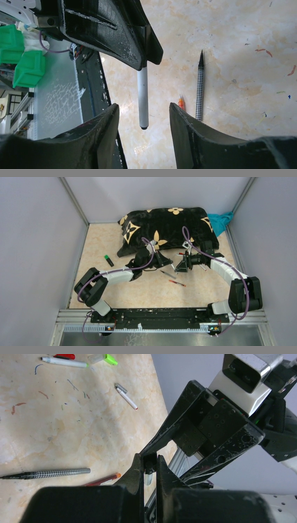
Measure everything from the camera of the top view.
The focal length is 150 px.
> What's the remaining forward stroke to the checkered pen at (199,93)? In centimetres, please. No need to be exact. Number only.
7
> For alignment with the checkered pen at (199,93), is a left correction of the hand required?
nope
